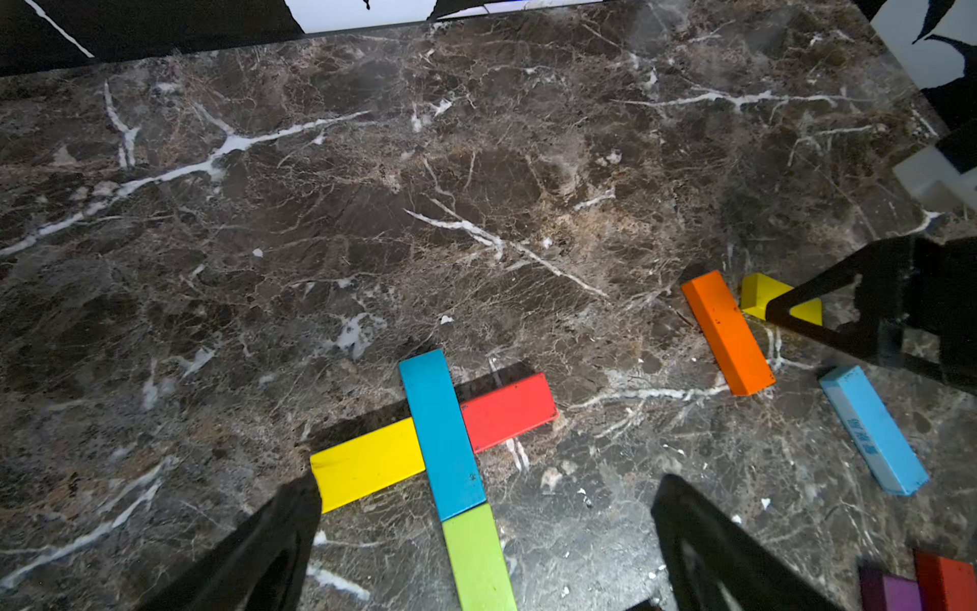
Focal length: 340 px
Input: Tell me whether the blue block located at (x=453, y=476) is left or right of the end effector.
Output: left
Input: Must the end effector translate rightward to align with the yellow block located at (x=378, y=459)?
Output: no
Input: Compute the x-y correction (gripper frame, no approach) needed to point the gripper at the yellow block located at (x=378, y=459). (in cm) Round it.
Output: left 6 cm, down 8 cm
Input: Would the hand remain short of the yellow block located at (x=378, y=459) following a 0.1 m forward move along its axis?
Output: no
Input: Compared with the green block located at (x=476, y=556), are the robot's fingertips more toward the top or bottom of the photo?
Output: top
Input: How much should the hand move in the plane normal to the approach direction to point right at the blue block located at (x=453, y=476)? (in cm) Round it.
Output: left 2 cm, down 9 cm
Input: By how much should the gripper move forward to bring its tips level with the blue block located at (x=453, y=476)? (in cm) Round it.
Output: 7 cm
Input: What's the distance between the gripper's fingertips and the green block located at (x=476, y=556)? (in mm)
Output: 133 mm
